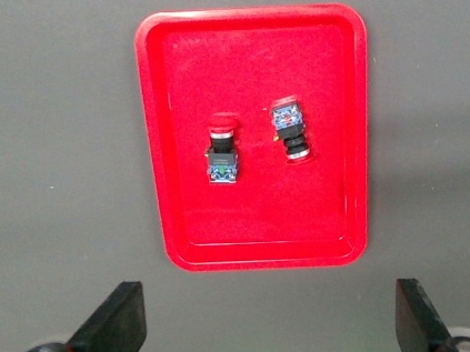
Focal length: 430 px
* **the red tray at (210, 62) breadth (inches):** 10.5
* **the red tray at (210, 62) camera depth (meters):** 0.519
